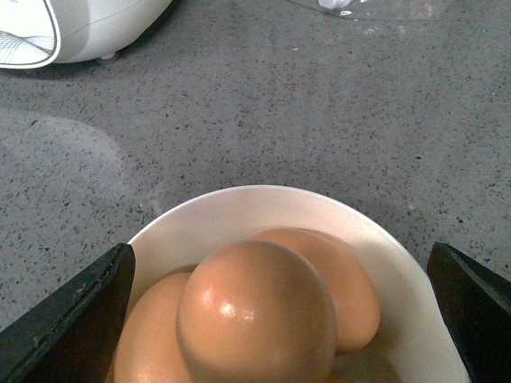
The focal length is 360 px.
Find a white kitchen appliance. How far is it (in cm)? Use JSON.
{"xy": [33, 10], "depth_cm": 21.3}
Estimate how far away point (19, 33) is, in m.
0.23
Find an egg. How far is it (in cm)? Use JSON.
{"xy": [256, 317], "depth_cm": 8.1}
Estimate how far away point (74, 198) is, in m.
0.20
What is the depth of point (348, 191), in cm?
19.4
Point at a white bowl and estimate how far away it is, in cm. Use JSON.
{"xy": [412, 351], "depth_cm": 11.2}
